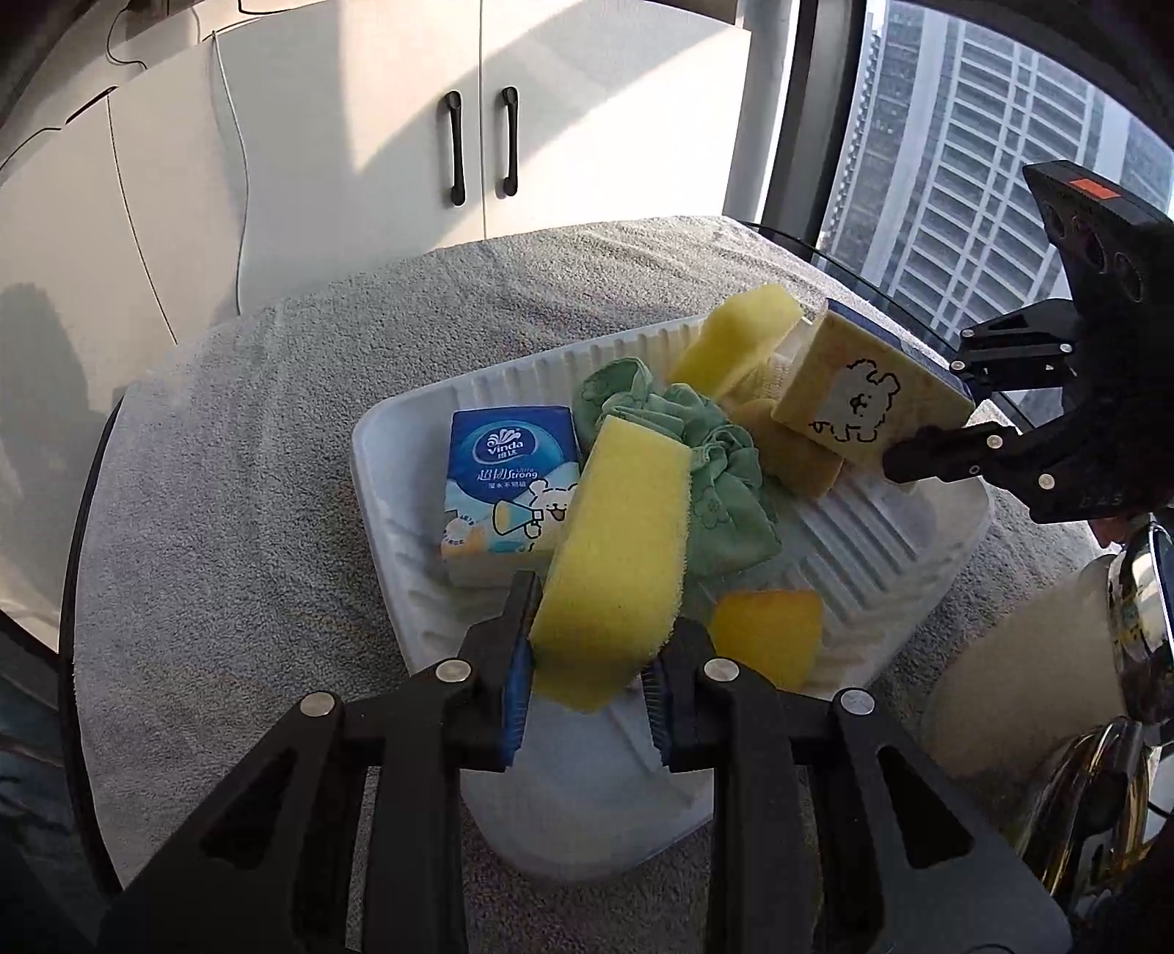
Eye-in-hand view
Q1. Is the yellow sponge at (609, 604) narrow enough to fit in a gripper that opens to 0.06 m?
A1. Yes

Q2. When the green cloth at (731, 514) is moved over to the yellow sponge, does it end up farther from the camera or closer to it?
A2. Closer

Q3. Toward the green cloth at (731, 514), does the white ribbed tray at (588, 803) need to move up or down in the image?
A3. Up

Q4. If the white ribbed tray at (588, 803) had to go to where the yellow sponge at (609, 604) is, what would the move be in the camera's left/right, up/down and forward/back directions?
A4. Right: 0.003 m, up: 0.079 m and back: 0.030 m

